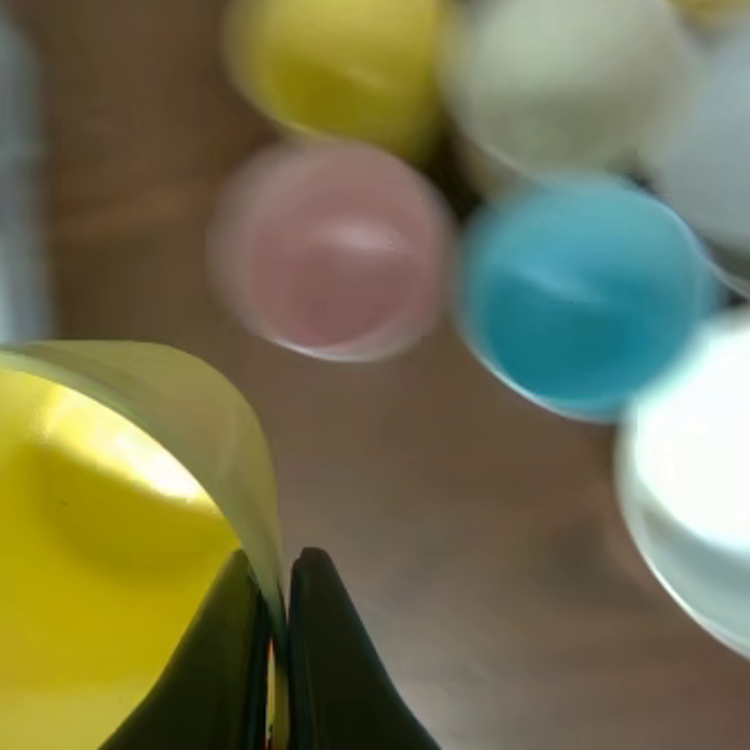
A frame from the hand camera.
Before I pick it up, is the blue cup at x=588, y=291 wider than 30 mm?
Yes

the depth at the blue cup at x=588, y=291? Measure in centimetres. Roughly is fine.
24 cm

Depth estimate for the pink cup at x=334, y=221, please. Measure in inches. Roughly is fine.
10 in

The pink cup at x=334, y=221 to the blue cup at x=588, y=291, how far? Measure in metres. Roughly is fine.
0.09 m

